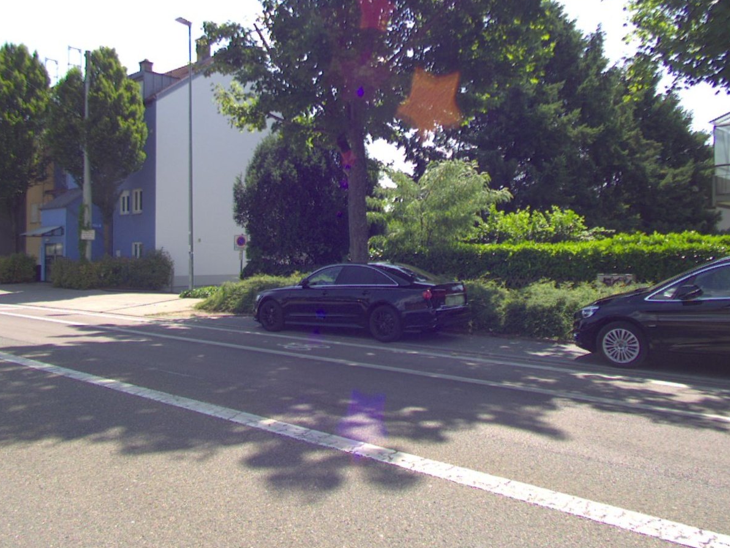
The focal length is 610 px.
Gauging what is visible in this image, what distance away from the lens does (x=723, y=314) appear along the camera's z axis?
26.4ft

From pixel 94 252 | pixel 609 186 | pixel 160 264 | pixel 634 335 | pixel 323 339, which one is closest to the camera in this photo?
pixel 634 335

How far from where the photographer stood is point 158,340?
36.2ft

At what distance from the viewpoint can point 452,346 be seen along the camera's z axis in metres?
11.0

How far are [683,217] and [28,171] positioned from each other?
39.7 m

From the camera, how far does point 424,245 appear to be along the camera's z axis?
21181 millimetres

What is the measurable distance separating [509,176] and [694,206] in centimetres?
1847

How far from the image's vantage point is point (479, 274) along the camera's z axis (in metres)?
17.4

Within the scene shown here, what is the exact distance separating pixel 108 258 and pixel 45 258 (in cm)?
727

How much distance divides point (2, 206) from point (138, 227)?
33.5 ft

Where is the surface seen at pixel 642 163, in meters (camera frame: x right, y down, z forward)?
(17.14, -6.66, 38.76)

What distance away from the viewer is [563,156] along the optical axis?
30379mm

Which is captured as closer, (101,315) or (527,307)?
(527,307)

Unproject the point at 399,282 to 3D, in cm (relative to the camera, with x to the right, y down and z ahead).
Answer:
(61, 14, 1106)

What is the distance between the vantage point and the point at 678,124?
42.8m

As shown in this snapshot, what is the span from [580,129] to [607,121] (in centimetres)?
666

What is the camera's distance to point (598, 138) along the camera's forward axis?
36074mm

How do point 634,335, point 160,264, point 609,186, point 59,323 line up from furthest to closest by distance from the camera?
1. point 609,186
2. point 160,264
3. point 59,323
4. point 634,335

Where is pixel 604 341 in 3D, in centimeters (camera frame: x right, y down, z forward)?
(342, 93, 910)

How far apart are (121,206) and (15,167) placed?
22.6ft

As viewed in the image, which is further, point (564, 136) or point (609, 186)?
point (609, 186)

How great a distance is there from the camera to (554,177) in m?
29.1

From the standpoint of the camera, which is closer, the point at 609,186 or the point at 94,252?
the point at 94,252
